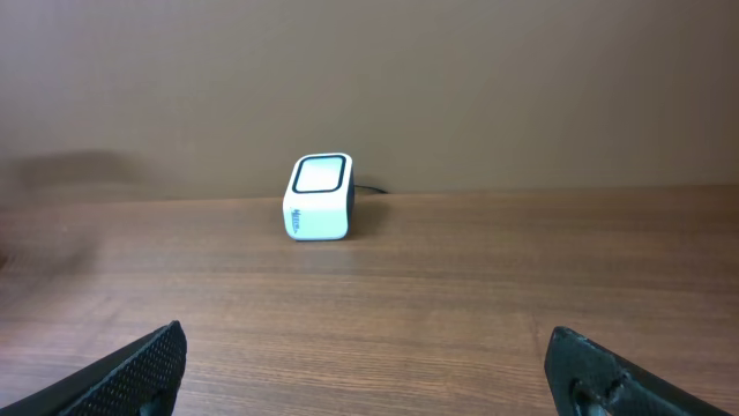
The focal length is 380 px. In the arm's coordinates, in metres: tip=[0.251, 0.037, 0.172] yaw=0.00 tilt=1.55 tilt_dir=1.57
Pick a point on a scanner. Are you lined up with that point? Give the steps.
Scanner: pixel (319, 199)
Spot straight below the gripper: below the image
Gap right in the image ≈ -0.079 m
Gap up in the image ≈ 0.390 m
Image right, in the arm's axes = (cos(yaw), sin(yaw)) = (cos(0.00), sin(0.00)) = (1.000, 0.000)
Image up, in the arm's axes = (-sin(yaw), cos(yaw)) = (0.000, 1.000)
Move = gap right × image right + gap up × image up = -0.079 × (1.000, 0.000) + 0.390 × (0.000, 1.000) = (-0.079, 0.390) m
Target = tip + move = (0.251, 0.037) + (-0.079, 0.390) = (0.172, 0.427) m
Length of the move = √((-0.079)² + 0.390²) = 0.398 m
Lined up (within 0.02 m)? 0.398 ≥ 0.02, so no
